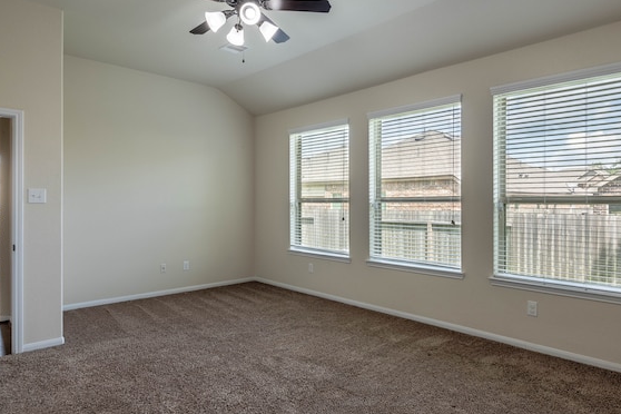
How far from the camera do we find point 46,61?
3.66 metres

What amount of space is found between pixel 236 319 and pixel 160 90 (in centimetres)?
327

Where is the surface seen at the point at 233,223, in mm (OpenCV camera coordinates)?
(-1202, 250, 6340)

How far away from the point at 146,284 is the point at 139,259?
0.35 meters

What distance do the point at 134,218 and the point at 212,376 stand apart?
9.92 feet

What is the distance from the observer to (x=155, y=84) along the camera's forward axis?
5.50 m

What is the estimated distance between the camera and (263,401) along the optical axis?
8.78ft

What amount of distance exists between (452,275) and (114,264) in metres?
4.11

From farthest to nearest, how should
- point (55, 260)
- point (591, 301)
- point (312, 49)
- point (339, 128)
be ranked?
point (339, 128), point (312, 49), point (55, 260), point (591, 301)

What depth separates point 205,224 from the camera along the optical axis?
6.04m

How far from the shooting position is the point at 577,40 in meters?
3.17

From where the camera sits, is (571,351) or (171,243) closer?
(571,351)

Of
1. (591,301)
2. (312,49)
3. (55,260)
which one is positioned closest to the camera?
(591,301)

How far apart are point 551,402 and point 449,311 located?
1.48m

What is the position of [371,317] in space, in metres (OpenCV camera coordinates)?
(0.68, 1.23, 4.49)

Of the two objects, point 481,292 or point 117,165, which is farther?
point 117,165

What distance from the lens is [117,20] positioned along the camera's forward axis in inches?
151

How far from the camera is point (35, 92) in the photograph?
3609 mm

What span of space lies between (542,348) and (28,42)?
517 centimetres

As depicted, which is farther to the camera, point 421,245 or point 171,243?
point 171,243

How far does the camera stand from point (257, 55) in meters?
4.66

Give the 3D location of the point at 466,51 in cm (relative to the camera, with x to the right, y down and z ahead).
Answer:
(150, -148, 375)

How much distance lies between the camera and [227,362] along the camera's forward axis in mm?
3330
